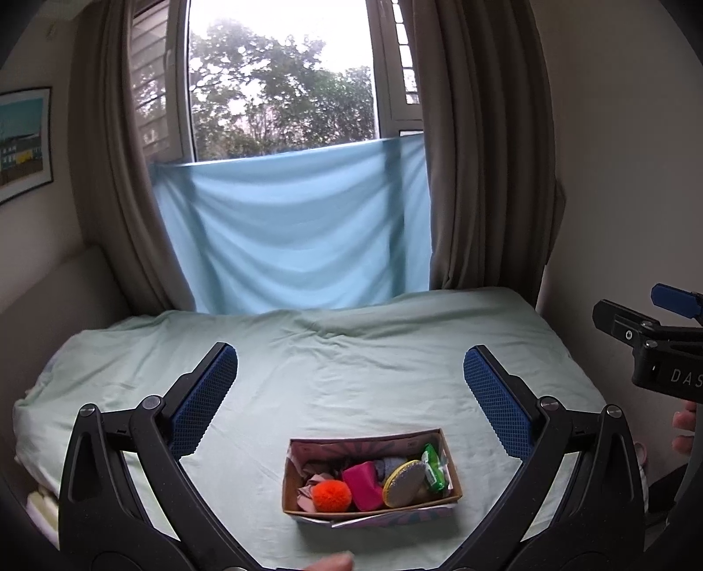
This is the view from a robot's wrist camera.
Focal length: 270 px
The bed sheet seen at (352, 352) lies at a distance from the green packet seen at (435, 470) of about 51.0 cm.
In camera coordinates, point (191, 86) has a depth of 96.0 cm.
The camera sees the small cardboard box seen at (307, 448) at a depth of 49.0 cm.
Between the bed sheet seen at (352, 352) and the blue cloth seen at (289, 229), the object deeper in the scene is the blue cloth.
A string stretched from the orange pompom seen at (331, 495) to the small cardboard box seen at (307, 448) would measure 13.7 cm.
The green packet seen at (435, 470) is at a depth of 40.9 cm.
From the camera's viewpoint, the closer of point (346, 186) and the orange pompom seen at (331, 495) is the orange pompom seen at (331, 495).
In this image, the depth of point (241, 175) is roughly 104.4 cm.
